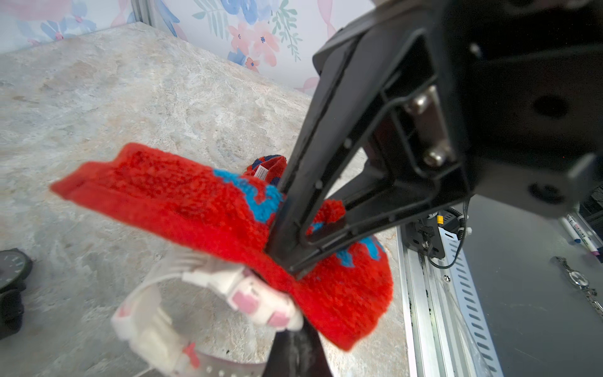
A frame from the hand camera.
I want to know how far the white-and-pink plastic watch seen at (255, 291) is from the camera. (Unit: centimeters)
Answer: Around 6.9 cm
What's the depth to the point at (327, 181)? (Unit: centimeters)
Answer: Around 7.0 cm
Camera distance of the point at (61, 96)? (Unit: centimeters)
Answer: Around 32.6 cm
